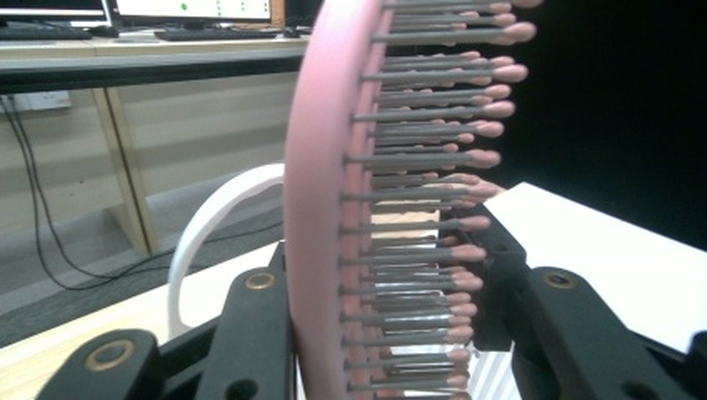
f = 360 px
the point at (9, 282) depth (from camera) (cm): 118.4
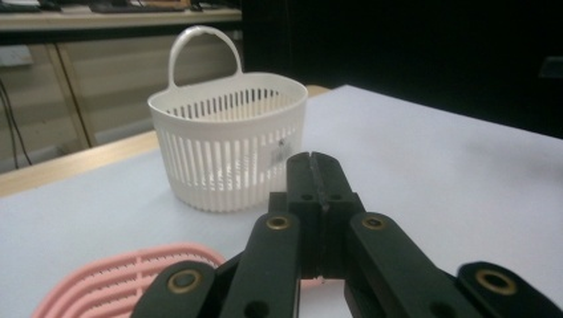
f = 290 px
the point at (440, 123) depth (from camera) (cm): 50.5
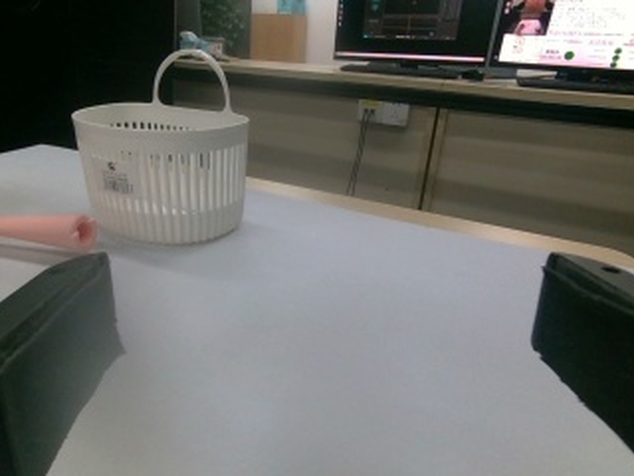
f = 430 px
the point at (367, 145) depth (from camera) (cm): 156.1
